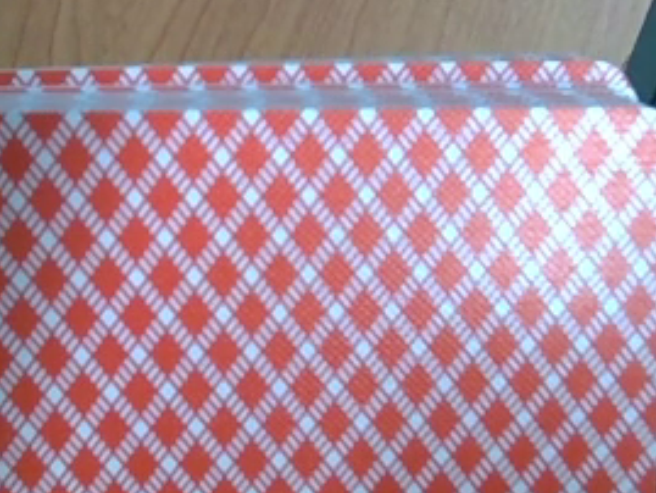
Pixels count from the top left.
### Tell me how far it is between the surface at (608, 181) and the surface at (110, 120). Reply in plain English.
Straight line: 0.034 meters.

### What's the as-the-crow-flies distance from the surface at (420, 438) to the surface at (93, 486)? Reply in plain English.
Somewhere around 0.023 meters.

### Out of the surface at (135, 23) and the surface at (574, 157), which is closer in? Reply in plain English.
The surface at (574, 157) is nearer.

